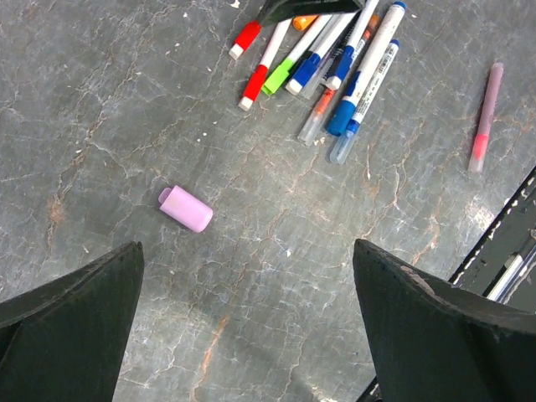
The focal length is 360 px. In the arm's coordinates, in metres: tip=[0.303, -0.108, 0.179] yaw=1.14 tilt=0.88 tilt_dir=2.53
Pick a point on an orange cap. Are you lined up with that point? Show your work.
Orange cap: pixel (303, 25)
Spot straight below the gripper: (206, 221)
Offset right in the picture: about 0.088 m
Offset up in the picture: about 0.173 m
Picture right, in the arm's axes = (cos(yaw), sin(yaw)) = (cos(1.14), sin(1.14)) = (0.418, 0.909)
Picture up, in the arm's axes = (-sin(yaw), cos(yaw)) = (-0.909, 0.418)
Move = offset right * picture right + offset up * picture up = 0.088 * (0.418, 0.909) + 0.173 * (-0.909, 0.418) = (-0.120, 0.152) m
New position = tip + move = (0.303, -0.108) + (-0.120, 0.152) = (0.183, 0.044) m
Length of the move = sqrt((-0.120)^2 + 0.152^2) = 0.194 m
Lined up (within 0.02 m)? 0.194 >= 0.02, so no
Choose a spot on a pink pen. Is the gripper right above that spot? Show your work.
Pink pen: pixel (497, 67)
Spot straight below the gripper: (206, 221)
Offset right in the picture: about 0.314 m
Offset up in the picture: about 0.157 m
Picture right, in the arm's axes = (cos(yaw), sin(yaw)) = (cos(1.14), sin(1.14)) = (0.418, 0.909)
Picture up, in the arm's axes = (-sin(yaw), cos(yaw)) = (-0.909, 0.418)
Move = offset right * picture right + offset up * picture up = 0.314 * (0.418, 0.909) + 0.157 * (-0.909, 0.418) = (-0.011, 0.351) m
New position = tip + move = (0.303, -0.108) + (-0.011, 0.351) = (0.292, 0.243) m
Length of the move = sqrt((-0.011)^2 + 0.351^2) = 0.351 m
Lined up (within 0.02 m)? 0.351 >= 0.02, so no
